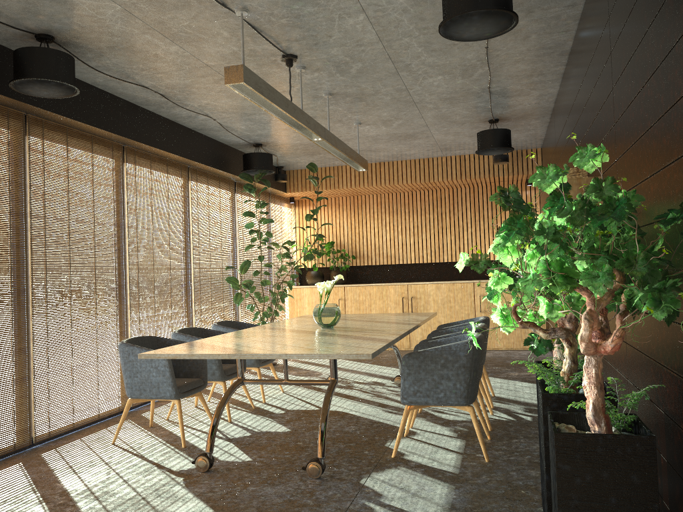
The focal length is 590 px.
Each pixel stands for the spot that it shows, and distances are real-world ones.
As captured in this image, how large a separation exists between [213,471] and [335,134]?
5314mm

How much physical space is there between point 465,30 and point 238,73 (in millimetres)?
1620

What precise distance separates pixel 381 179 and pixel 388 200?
1.20m

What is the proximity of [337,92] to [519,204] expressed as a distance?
4.67m

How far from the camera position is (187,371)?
19.2 ft

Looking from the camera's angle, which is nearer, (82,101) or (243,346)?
(243,346)

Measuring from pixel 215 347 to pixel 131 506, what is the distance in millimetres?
1308

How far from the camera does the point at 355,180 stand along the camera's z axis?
10908mm

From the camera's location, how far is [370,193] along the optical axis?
11.7 m

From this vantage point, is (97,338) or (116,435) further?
(97,338)

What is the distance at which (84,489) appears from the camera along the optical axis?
13.9 feet

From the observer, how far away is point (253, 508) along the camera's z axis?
378 cm

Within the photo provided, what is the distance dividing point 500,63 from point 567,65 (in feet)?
2.13

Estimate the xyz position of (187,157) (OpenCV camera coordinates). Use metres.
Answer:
(-2.03, -1.30, 7.79)

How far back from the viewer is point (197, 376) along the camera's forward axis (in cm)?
581

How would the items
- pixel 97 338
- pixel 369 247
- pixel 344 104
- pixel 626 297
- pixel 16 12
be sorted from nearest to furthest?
pixel 626 297
pixel 16 12
pixel 97 338
pixel 344 104
pixel 369 247

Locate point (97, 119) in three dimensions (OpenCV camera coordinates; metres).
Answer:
(-2.50, -1.41, 6.08)

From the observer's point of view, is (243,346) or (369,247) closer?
(243,346)

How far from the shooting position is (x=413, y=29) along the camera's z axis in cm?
493

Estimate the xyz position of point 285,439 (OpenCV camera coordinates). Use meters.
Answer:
(-0.50, 1.66, 5.34)

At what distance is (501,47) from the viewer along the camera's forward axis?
213 inches

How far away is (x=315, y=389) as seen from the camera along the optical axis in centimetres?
768

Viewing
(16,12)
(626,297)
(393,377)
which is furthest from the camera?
(393,377)
